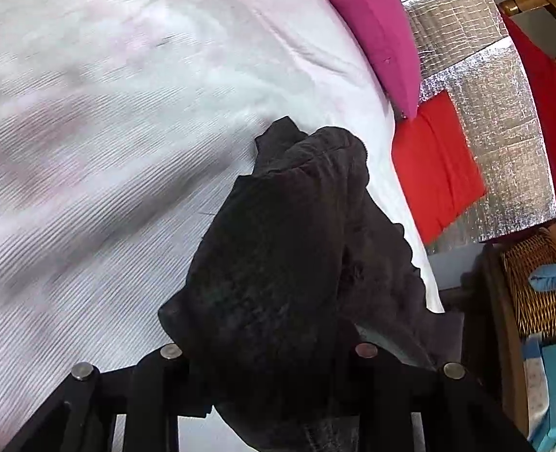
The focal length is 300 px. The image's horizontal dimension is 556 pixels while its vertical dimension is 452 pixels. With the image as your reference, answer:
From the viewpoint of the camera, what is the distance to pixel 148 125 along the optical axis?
165 mm

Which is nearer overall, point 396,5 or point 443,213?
point 396,5

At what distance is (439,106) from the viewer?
2.770ft

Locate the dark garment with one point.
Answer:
(290,253)

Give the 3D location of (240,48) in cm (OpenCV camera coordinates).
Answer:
(-3.8, -19.0, 27.9)

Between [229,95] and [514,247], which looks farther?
[514,247]

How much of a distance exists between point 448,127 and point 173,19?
949mm

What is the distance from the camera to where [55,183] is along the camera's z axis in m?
0.115

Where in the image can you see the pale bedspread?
[71, 127]

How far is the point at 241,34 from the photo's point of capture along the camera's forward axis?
0.297 metres

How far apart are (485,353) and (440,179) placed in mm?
687

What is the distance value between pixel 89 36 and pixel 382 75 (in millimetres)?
556

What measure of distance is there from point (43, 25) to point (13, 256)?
0.149 meters

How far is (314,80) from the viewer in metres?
0.475

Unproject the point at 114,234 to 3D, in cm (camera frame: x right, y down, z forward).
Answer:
(-8.3, 0.5, 13.6)

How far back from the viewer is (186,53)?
0.679 feet

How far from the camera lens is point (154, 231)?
15.6cm

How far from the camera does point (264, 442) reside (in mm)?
80

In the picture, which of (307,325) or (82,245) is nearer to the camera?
(307,325)

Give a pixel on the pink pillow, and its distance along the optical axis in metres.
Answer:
[372, 21], 0.466 metres
